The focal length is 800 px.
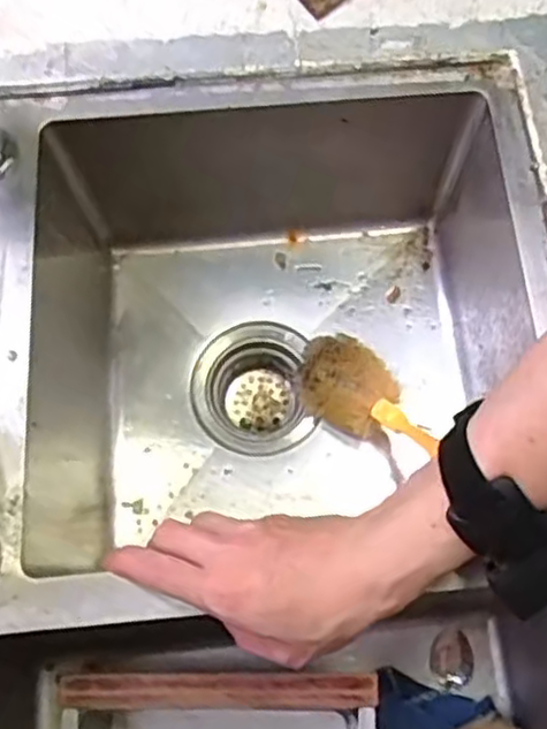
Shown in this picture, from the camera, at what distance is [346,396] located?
2.041ft

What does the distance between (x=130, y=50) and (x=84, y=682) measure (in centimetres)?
42.4

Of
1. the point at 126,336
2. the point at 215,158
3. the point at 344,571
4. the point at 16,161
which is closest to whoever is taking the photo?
the point at 344,571

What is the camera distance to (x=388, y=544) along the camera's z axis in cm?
38.5

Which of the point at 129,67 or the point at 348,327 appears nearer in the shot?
the point at 129,67

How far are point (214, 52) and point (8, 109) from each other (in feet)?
0.480

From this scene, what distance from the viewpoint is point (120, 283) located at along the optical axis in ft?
2.280

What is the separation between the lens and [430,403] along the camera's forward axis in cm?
66.6

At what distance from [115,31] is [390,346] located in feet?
1.088

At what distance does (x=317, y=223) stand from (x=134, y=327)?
0.184 metres

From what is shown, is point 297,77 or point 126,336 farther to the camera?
point 126,336

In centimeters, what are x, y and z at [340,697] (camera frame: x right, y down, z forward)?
(4.3, 21.1, 52.5)

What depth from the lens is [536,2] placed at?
1.836 ft

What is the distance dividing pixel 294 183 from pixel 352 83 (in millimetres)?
122

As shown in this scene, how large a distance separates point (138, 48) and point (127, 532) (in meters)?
0.359

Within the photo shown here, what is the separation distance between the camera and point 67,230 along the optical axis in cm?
63.4

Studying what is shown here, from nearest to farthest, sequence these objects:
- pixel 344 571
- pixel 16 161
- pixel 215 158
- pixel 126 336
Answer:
pixel 344 571 → pixel 16 161 → pixel 215 158 → pixel 126 336

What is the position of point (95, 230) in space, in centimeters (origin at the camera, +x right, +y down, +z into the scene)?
(-14.8, -11.2, 66.3)

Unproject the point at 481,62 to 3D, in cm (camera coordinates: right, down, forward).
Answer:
(14.8, -21.5, 54.4)

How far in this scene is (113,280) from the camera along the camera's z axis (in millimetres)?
696

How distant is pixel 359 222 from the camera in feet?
2.315

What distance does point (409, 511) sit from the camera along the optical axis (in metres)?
0.384

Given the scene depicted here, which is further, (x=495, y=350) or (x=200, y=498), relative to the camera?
(x=200, y=498)
